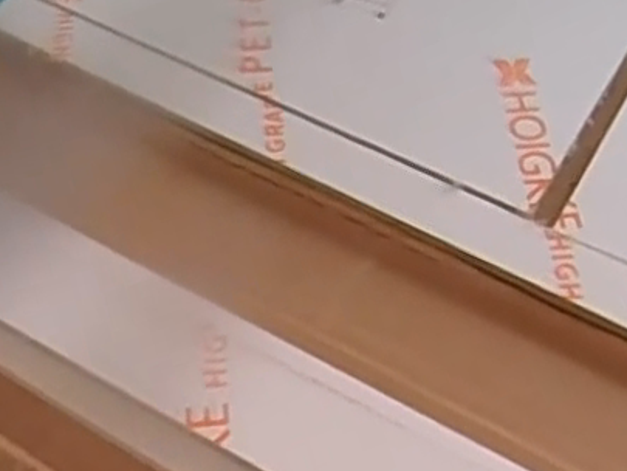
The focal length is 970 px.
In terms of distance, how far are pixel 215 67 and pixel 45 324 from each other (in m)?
0.240

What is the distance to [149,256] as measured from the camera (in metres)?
0.634

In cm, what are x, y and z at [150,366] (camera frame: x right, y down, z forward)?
(-9.1, 7.3, 54.6)

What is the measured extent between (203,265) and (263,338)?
0.094m

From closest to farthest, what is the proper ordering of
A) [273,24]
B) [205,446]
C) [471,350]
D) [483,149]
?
[205,446] < [471,350] < [483,149] < [273,24]

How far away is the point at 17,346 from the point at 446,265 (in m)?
0.264

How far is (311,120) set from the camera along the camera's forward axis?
2.201ft

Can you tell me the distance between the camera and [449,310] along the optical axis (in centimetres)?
59.8

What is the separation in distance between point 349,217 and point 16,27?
31.2 cm

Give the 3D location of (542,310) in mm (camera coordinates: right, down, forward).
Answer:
(137, 45, 587)

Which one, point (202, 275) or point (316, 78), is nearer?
point (202, 275)

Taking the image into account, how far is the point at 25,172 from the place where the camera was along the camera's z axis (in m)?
0.661

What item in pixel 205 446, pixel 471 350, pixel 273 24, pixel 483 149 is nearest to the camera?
pixel 205 446

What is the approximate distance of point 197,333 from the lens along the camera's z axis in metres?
0.556

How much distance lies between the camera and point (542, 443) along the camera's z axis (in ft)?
1.841

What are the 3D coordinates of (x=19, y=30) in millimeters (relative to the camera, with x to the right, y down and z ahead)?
(-227, -158, 732)

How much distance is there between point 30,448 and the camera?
1.858ft

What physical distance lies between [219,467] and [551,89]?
35.4 cm

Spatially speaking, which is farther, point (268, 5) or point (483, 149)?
point (268, 5)

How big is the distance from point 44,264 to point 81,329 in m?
0.058

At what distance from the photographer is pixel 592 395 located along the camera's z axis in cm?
56.7

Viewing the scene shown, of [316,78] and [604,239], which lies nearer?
[604,239]

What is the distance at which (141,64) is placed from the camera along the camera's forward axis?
0.709 meters
